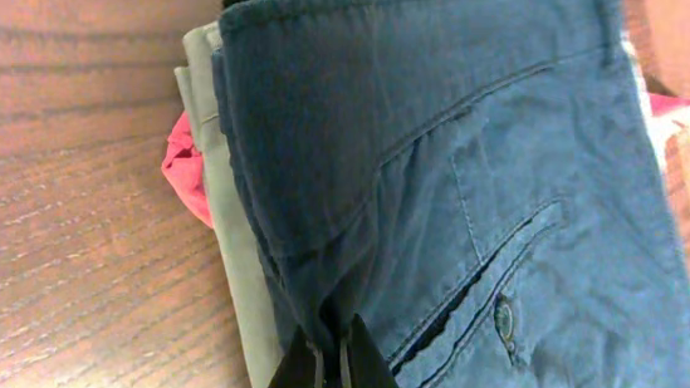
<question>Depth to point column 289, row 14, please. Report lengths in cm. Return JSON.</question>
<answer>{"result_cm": 14.2}</answer>
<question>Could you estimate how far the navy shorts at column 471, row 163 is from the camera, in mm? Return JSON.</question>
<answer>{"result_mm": 203}</answer>
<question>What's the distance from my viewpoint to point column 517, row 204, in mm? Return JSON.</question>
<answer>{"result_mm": 217}</answer>
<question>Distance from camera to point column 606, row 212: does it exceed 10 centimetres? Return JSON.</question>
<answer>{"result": true}</answer>
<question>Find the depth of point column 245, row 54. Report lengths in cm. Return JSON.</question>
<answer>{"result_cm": 13.3}</answer>
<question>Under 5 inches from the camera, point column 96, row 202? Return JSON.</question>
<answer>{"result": false}</answer>
